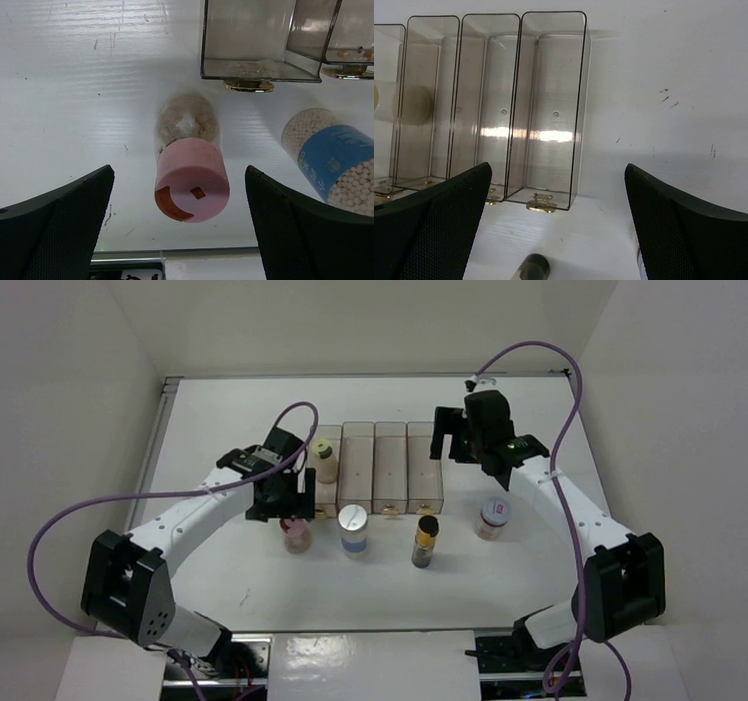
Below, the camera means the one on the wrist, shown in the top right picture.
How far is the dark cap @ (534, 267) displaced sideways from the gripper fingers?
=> 0.037 m to the left
